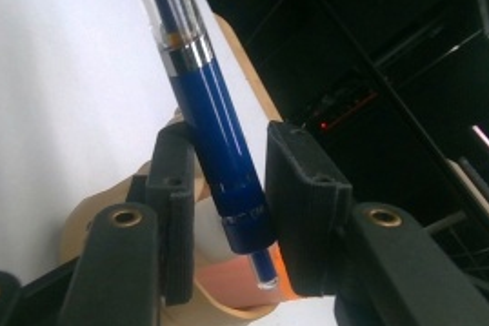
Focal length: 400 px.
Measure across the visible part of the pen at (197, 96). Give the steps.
Real size ≈ 1.1 cm
Edge pixels: (179, 103), (225, 86)
Size in the image = √((225 - 179)² + (103 - 86)²) = 49 px
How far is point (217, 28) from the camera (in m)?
0.570
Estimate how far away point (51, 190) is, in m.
0.208
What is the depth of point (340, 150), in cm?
197.2
